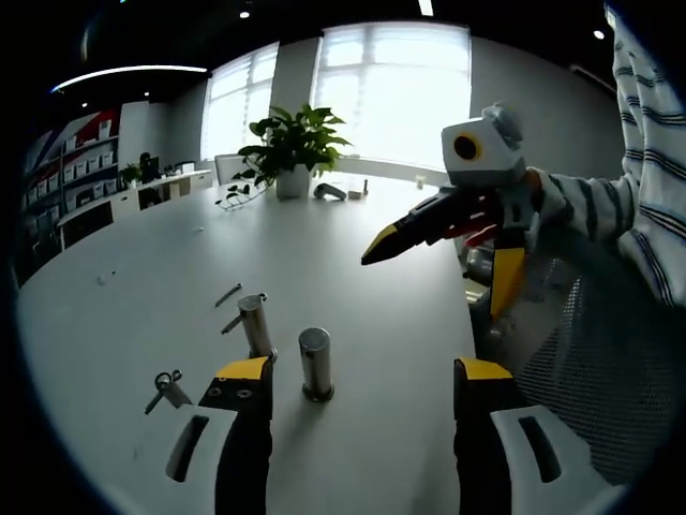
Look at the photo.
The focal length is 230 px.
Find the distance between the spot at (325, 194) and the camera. Roughly 817 mm.
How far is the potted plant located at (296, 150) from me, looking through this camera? Roughly 682 mm.
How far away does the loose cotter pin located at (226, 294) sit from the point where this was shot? Roughly 253 mm.
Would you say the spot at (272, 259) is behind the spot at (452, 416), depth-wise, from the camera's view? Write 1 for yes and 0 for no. 1
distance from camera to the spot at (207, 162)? Roughly 3015 mm.
